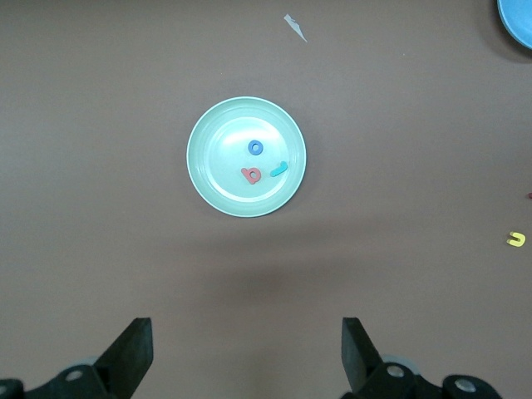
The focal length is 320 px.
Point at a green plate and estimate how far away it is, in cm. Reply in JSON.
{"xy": [246, 153], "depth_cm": 54.8}
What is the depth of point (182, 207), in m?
0.566
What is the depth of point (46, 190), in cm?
56.8
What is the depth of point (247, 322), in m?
0.589
